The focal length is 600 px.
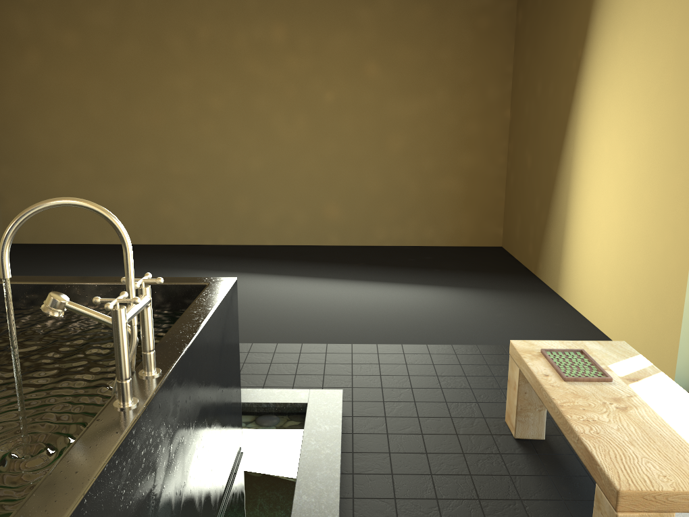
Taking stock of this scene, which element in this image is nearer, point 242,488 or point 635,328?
point 242,488

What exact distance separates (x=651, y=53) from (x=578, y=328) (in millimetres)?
1769

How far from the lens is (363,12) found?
6041 mm

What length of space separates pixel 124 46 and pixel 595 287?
5.07 m

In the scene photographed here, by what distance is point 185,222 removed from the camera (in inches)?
258

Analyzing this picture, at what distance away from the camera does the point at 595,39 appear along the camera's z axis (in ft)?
13.4

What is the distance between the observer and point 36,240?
6616 mm

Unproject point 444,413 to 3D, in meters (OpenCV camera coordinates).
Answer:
(0.47, 0.74, 2.86)

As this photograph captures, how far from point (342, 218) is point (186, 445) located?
4.97m

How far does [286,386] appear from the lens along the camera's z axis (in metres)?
3.14

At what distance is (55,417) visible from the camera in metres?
1.51

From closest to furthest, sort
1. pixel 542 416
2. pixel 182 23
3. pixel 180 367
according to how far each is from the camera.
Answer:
pixel 180 367 < pixel 542 416 < pixel 182 23

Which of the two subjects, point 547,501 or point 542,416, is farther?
point 542,416

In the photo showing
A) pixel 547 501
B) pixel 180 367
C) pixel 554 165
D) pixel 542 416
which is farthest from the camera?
pixel 554 165

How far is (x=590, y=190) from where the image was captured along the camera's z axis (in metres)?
4.17

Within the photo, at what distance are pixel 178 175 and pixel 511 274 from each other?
142 inches

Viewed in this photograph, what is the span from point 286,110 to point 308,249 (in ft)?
4.86

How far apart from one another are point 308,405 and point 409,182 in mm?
4043

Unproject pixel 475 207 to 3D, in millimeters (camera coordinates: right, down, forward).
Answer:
(1425, -550, 6487)

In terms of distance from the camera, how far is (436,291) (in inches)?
192

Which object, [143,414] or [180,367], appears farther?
[180,367]

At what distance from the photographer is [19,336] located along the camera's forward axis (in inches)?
81.1

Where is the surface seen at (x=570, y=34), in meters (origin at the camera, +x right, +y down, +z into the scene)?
(1.72, -1.71, 4.54)
